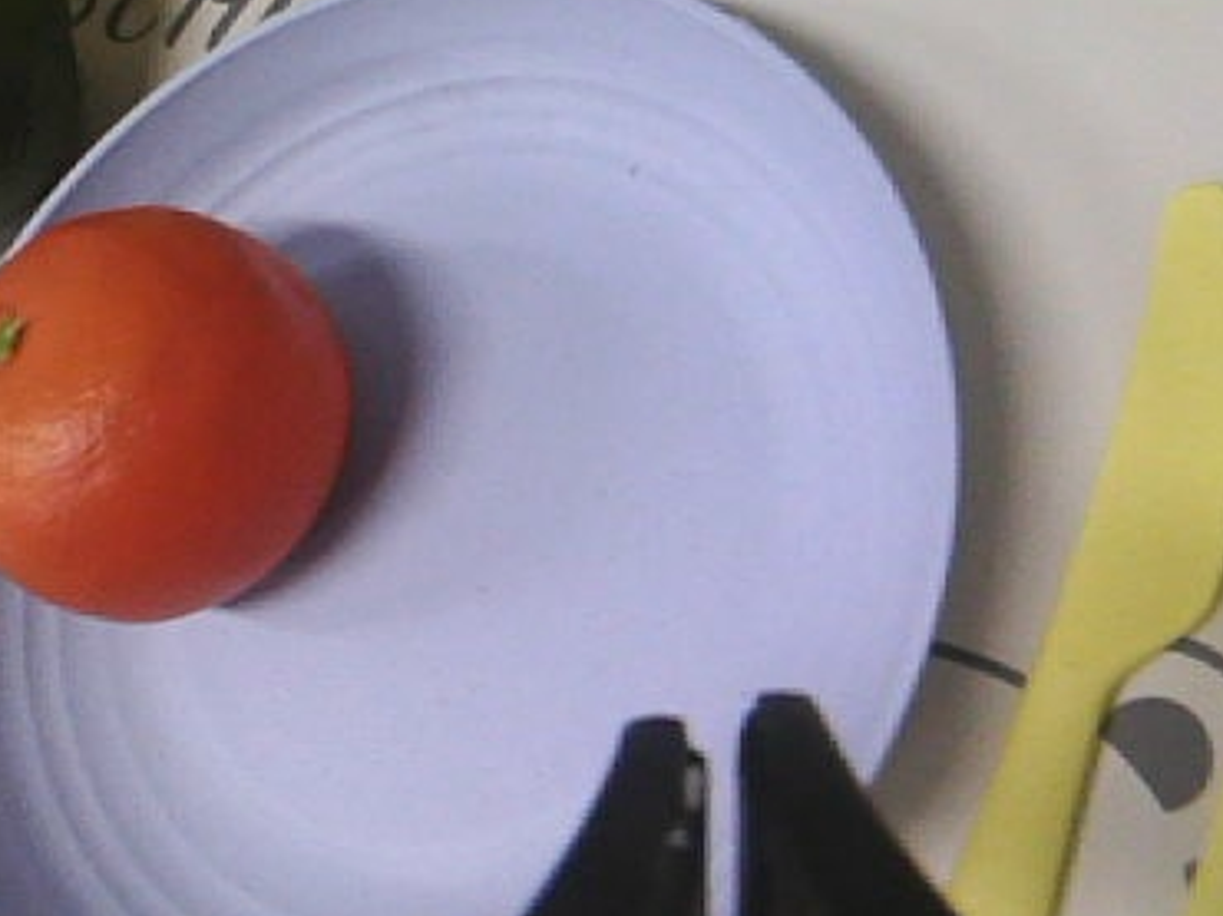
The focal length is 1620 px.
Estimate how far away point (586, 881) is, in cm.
8.9
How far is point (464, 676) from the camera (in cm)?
28.5
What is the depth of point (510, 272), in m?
0.309
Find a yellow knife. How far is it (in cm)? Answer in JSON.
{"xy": [1151, 563], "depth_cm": 24.7}
